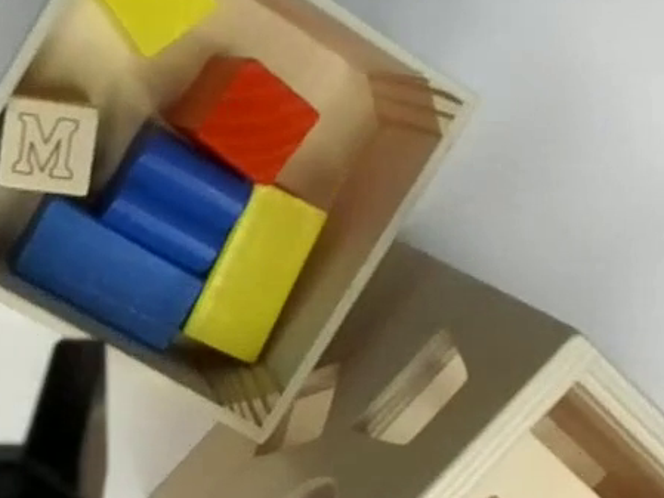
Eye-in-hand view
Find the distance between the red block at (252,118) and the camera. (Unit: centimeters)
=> 33.6 centimeters.
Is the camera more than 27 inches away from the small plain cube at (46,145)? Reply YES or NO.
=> NO.
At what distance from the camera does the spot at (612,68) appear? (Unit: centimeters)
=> 43.6 centimeters.
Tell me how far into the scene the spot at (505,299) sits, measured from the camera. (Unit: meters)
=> 0.330 meters.
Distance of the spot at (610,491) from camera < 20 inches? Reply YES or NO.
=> YES.
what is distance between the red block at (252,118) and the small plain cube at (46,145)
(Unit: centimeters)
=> 6.9 centimeters.
